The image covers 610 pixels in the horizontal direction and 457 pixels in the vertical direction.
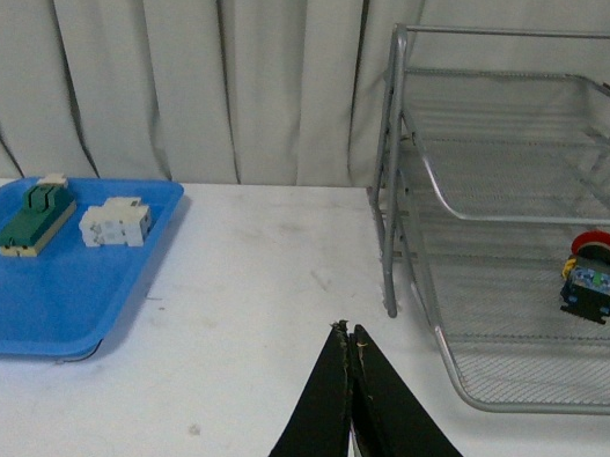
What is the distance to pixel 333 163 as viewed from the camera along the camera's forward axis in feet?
2.257

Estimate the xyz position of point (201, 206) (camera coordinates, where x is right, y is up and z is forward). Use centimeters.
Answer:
(-14.9, 3.2, 66.7)

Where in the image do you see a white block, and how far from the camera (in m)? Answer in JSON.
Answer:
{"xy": [114, 222], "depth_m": 0.561}

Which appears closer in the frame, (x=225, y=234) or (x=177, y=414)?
(x=177, y=414)

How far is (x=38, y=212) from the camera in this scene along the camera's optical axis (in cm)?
59.1

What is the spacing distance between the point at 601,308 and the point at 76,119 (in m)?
0.675

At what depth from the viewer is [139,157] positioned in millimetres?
686

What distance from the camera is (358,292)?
513 mm

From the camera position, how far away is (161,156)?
697 millimetres

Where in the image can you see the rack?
[473,220]

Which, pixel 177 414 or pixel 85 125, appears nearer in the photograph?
pixel 177 414

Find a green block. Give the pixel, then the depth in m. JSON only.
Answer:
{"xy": [37, 216], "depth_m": 0.583}

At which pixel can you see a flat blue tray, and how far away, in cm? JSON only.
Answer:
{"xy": [46, 289], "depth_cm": 50.6}

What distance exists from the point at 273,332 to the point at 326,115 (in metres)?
0.318

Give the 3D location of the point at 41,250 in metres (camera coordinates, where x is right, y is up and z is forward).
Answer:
(-0.327, -0.027, 0.565)

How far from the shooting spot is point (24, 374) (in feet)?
1.341

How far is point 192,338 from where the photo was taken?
0.451 m

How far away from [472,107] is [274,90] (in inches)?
10.66

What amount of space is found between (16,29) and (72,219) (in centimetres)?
25.0

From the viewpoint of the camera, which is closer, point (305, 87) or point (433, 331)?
point (433, 331)

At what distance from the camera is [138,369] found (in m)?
0.417
